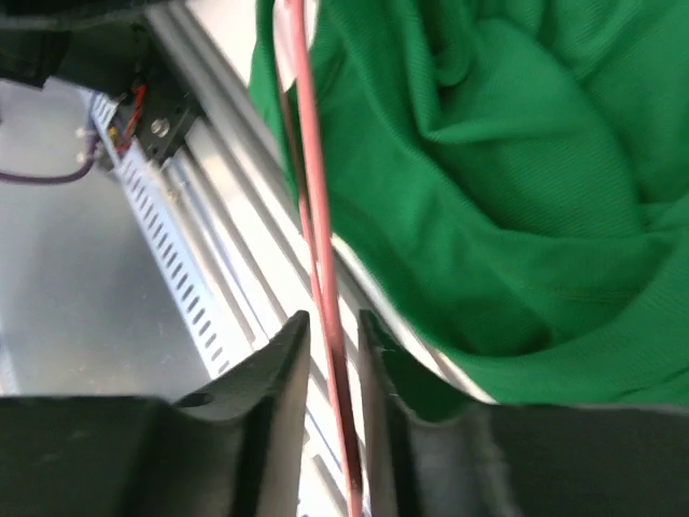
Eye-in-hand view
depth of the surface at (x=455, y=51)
About 18.0 centimeters.
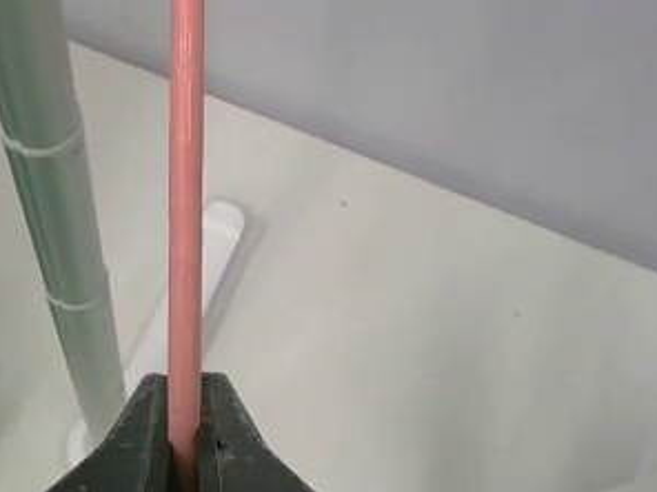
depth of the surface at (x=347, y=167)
About 65.1 centimeters.
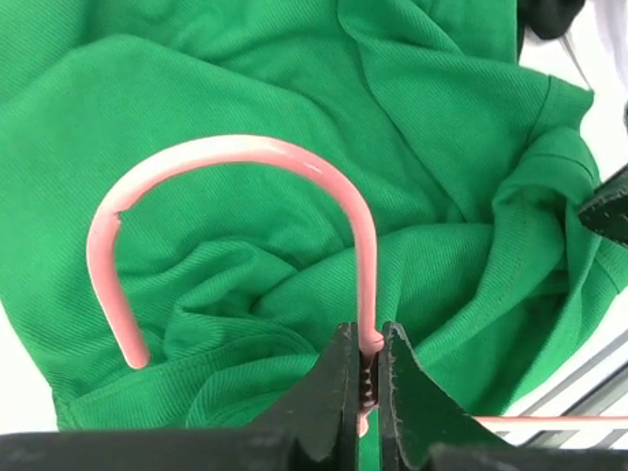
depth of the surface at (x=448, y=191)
About 26.0 centimeters.
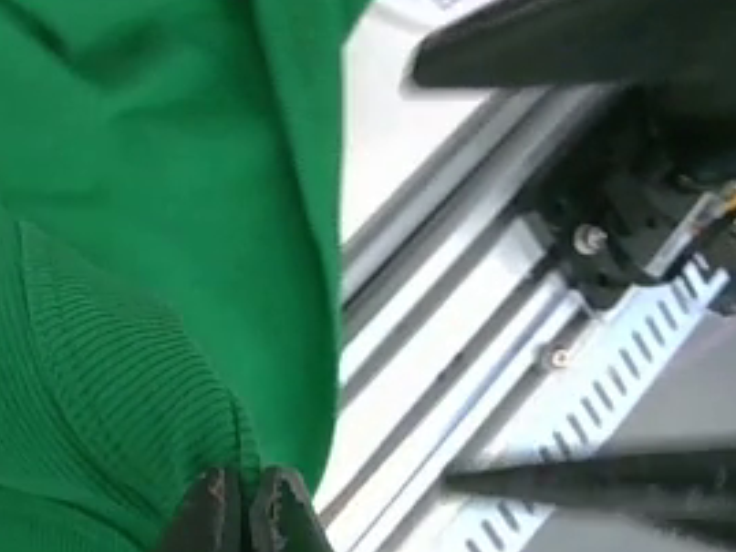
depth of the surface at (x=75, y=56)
About 33.1 centimeters.
